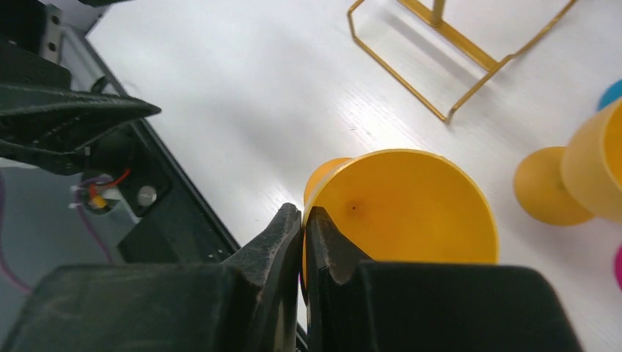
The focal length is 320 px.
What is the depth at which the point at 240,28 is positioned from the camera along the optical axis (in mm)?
434

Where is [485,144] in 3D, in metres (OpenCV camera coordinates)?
(0.180, -0.031, 0.318)

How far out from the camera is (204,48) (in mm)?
448

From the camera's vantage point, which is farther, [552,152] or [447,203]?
[552,152]

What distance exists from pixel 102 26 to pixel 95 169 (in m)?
0.270

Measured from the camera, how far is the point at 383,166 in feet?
0.484

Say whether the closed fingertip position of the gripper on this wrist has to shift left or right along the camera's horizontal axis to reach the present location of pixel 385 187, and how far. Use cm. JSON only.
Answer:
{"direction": "right", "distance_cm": 4.2}

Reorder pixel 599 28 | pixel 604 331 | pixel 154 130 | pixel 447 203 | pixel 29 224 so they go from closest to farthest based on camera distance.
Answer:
1. pixel 447 203
2. pixel 604 331
3. pixel 599 28
4. pixel 154 130
5. pixel 29 224

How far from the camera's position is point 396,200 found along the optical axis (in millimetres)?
169

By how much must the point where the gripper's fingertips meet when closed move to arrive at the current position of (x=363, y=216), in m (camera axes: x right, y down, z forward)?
(0.034, 0.006, 0.035)

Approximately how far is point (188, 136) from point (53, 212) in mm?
271

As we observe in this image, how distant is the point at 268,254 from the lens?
0.284 feet

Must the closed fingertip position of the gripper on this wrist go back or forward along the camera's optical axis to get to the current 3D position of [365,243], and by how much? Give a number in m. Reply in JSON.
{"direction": "forward", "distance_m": 0.036}

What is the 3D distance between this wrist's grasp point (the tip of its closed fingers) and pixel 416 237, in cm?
6.4

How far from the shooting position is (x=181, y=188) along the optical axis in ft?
1.386

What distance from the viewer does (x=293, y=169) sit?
0.381m

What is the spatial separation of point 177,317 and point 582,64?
40.6 cm

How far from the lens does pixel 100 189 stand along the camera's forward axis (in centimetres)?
45.4

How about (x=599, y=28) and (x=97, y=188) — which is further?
(x=97, y=188)

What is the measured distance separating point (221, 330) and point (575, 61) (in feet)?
1.314

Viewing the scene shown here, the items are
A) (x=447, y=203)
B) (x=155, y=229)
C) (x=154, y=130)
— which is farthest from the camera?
(x=154, y=130)

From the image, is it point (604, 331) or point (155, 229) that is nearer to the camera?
point (604, 331)

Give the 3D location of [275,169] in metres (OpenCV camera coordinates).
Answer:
(-0.040, -0.006, 0.388)

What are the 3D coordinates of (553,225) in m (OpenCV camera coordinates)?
(0.228, 0.047, 0.291)

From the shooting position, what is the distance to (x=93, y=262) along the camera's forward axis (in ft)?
1.496

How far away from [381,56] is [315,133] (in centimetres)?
11.7

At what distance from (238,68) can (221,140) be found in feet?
0.328
